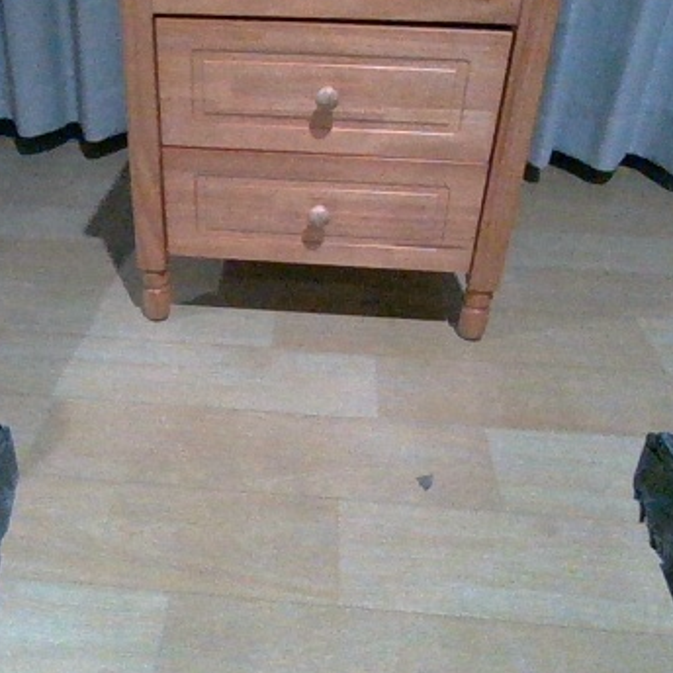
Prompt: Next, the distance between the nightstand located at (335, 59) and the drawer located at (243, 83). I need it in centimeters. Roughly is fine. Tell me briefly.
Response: That's roughly 10 centimeters.

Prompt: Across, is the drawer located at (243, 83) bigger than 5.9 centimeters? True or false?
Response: True

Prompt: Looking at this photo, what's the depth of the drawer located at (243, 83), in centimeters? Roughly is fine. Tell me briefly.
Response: Roughly 81 centimeters.

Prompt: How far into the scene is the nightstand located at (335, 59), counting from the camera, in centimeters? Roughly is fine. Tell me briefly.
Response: 79 centimeters or so.

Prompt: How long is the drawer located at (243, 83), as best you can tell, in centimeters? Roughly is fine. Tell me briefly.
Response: Around 35 centimeters long.

